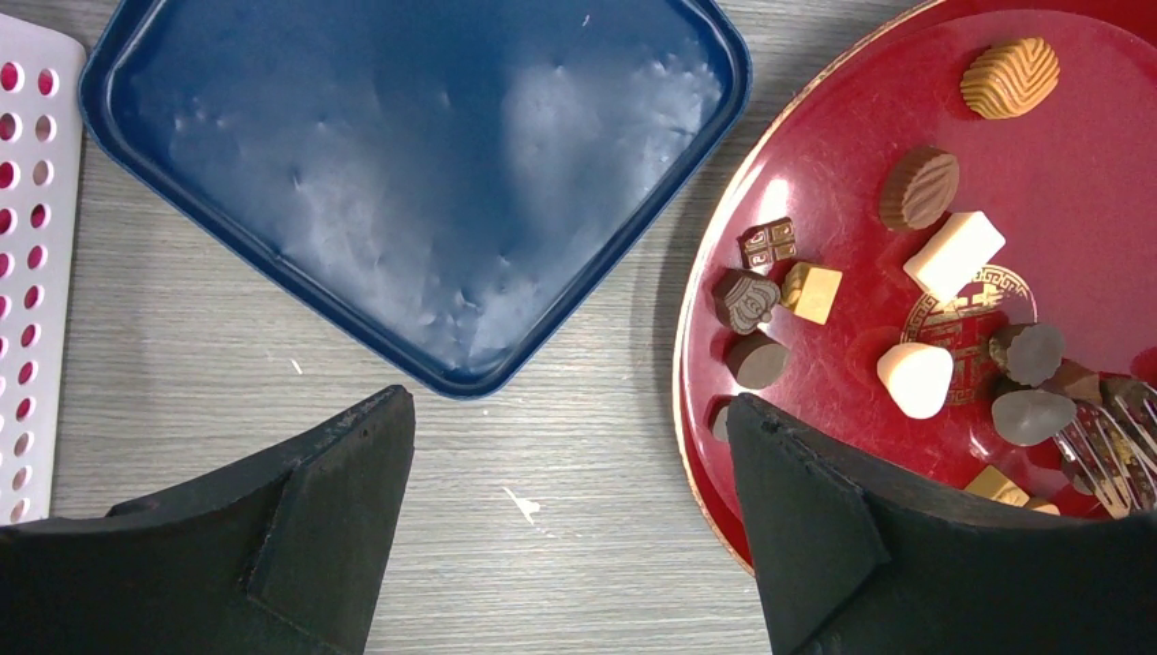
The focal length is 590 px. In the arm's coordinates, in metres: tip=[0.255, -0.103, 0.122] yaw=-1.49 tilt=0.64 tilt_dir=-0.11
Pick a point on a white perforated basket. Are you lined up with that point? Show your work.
White perforated basket: pixel (41, 55)
Going straight down, the gripper lands at: (538, 311)
Error right in the picture ≈ -0.159 m
Error up in the picture ≈ 0.095 m
Picture right, in the arm's axes = (cos(yaw), sin(yaw)) = (cos(-1.49), sin(-1.49)) = (0.081, -0.997)
Picture up, in the arm's axes = (-sin(yaw), cos(yaw)) = (0.997, 0.081)
Move = error right * picture right + error up * picture up = -0.159 * (0.081, -0.997) + 0.095 * (0.997, 0.081) = (0.082, 0.166) m
New position = tip + move = (0.255, -0.103) + (0.082, 0.166) = (0.337, 0.063) m
Length of the move = sqrt(0.082^2 + 0.166^2) = 0.185 m
Lined up (within 0.02 m)? 0.185 >= 0.02, so no
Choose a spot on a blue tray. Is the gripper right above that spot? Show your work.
Blue tray: pixel (431, 150)
Going straight down, the gripper lands at: (538, 311)
Error right in the picture ≈ -0.041 m
Error up in the picture ≈ 0.067 m
Picture right, in the arm's axes = (cos(yaw), sin(yaw)) = (cos(-1.49), sin(-1.49)) = (0.081, -0.997)
Picture up, in the arm's axes = (-sin(yaw), cos(yaw)) = (0.997, 0.081)
Move = error right * picture right + error up * picture up = -0.041 * (0.081, -0.997) + 0.067 * (0.997, 0.081) = (0.063, 0.046) m
New position = tip + move = (0.255, -0.103) + (0.063, 0.046) = (0.318, -0.057) m
Length of the move = sqrt(0.063^2 + 0.046^2) = 0.078 m
Lined up (within 0.02 m)? 0.078 >= 0.02, so no
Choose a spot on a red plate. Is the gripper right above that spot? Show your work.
Red plate: pixel (1058, 164)
Going straight down, the gripper lands at: (538, 311)
Error right in the picture ≈ 0.233 m
Error up in the picture ≈ 0.062 m
Picture right, in the arm's axes = (cos(yaw), sin(yaw)) = (cos(-1.49), sin(-1.49)) = (0.081, -0.997)
Picture up, in the arm's axes = (-sin(yaw), cos(yaw)) = (0.997, 0.081)
Move = error right * picture right + error up * picture up = 0.233 * (0.081, -0.997) + 0.062 * (0.997, 0.081) = (0.081, -0.227) m
New position = tip + move = (0.255, -0.103) + (0.081, -0.227) = (0.336, -0.330) m
Length of the move = sqrt(0.081^2 + (-0.227)^2) = 0.241 m
Lined up (within 0.02 m)? 0.241 >= 0.02, so no
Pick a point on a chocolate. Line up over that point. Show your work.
Chocolate: pixel (921, 184)
Going straight down, the gripper lands at: (538, 311)
Error right in the picture ≈ 0.157 m
Error up in the picture ≈ 0.054 m
Picture right, in the arm's axes = (cos(yaw), sin(yaw)) = (cos(-1.49), sin(-1.49)) = (0.081, -0.997)
Picture up, in the arm's axes = (-sin(yaw), cos(yaw)) = (0.997, 0.081)
Move = error right * picture right + error up * picture up = 0.157 * (0.081, -0.997) + 0.054 * (0.997, 0.081) = (0.067, -0.152) m
New position = tip + move = (0.255, -0.103) + (0.067, -0.152) = (0.322, -0.255) m
Length of the move = sqrt(0.067^2 + (-0.152)^2) = 0.166 m
Lined up before the move (within 0.02 m)? 0.166 >= 0.02, so no
